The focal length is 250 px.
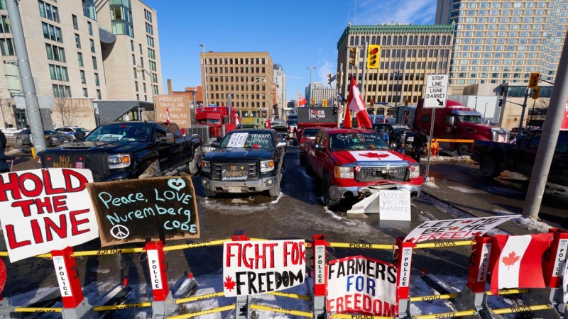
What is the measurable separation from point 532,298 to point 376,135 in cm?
438

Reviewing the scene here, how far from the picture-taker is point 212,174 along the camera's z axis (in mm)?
5773

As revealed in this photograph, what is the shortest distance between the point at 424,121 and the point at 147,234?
18621mm

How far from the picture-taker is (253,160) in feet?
18.6

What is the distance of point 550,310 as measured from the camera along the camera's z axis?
250cm

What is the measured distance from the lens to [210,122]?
2228 cm

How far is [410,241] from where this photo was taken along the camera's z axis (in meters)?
2.45

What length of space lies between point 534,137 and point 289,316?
8932 millimetres

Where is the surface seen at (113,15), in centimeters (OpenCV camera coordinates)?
(-3189, -2709, 4634)

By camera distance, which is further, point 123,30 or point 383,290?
point 123,30

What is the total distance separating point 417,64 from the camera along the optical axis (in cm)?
7588

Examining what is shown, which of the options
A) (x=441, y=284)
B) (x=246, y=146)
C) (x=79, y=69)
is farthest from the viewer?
(x=79, y=69)

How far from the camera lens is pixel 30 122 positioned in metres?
6.39

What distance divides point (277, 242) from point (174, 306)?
132 cm

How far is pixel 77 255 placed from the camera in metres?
2.29

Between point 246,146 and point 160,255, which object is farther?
point 246,146

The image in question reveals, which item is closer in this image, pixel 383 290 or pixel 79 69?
pixel 383 290

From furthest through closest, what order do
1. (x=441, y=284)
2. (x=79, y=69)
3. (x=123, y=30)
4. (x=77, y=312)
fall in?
(x=123, y=30)
(x=79, y=69)
(x=441, y=284)
(x=77, y=312)

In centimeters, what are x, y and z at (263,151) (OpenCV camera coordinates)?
(-52, -21, 636)

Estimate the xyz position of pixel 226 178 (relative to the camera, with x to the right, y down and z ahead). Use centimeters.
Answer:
(-131, 45, 568)

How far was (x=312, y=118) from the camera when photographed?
17.6 m

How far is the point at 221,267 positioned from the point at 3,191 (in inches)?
96.5

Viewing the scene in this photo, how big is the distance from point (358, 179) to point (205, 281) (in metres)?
3.33
